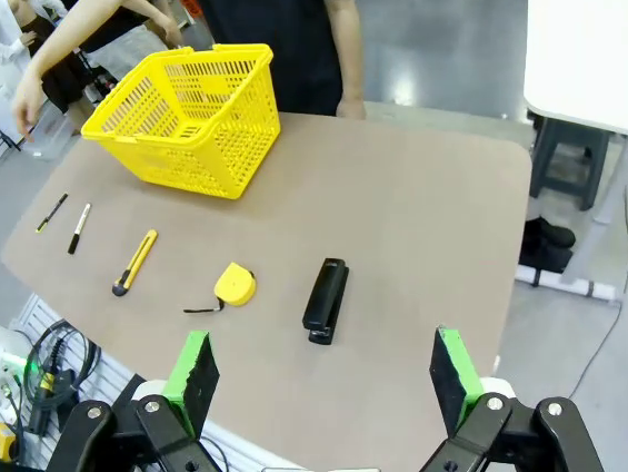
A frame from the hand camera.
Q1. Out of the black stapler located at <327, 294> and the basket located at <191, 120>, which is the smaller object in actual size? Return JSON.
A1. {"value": "black stapler"}

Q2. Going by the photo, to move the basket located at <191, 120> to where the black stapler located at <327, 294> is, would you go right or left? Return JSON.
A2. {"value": "right"}

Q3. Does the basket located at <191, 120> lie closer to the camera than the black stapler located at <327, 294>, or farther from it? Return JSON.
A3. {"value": "farther"}

